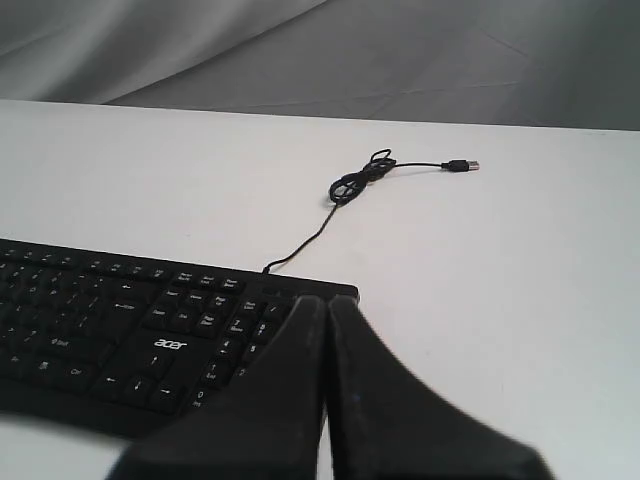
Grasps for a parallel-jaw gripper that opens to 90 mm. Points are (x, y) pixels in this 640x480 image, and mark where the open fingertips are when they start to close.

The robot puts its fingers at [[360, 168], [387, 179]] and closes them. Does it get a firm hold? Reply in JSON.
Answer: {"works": true}

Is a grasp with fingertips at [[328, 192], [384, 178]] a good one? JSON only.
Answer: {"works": false, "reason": "finger_hits_object"}

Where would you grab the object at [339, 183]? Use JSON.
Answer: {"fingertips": [[331, 178], [383, 192]]}

